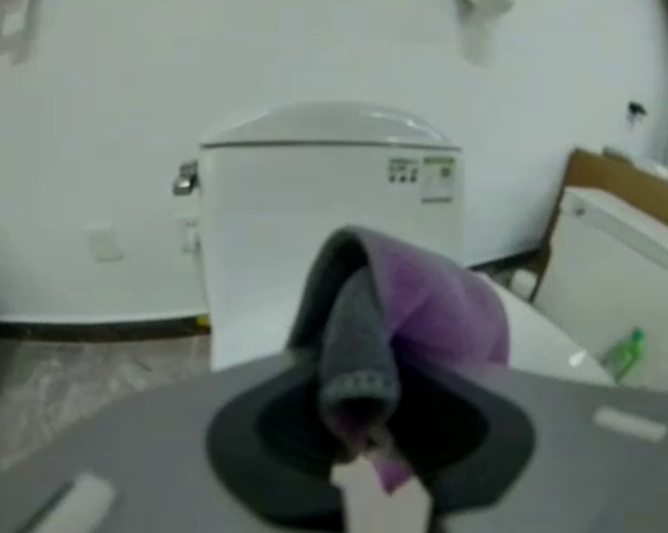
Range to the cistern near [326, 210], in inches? 12.1 inches
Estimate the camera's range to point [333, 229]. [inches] 12.6 inches
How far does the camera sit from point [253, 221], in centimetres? 28.1 centimetres
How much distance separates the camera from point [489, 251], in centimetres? 95.9 centimetres
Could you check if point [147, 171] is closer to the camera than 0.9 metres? yes
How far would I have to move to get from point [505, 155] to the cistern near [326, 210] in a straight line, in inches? 31.2 inches
